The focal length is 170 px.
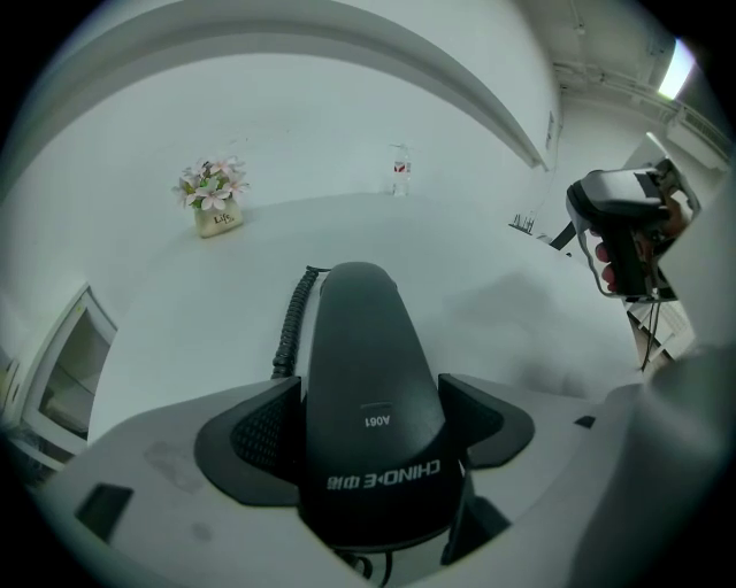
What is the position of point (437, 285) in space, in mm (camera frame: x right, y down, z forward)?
(83, -10, 203)

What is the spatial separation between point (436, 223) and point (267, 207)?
545 mm

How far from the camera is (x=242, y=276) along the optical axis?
206mm

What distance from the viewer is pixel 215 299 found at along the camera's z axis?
0.558 ft

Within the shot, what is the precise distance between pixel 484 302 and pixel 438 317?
0.07 m

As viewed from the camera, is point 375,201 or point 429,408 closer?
point 429,408

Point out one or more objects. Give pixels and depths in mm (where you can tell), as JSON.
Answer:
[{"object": "handset", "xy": [362, 392], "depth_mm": 76}, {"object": "clear bottle", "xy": [399, 173]}]

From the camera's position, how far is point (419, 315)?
16.5cm

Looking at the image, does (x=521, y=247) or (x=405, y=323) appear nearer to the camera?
(x=405, y=323)

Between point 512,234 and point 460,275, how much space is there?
0.37m

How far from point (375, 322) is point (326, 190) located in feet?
2.28

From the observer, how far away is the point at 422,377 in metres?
0.09

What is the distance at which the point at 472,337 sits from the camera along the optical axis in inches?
5.72

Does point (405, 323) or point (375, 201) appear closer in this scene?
point (405, 323)

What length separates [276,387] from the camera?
79mm

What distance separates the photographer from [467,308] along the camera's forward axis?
0.568ft

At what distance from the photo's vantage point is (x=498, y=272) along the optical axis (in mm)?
235

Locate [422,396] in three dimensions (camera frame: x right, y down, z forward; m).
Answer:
(0.027, 0.052, 0.077)
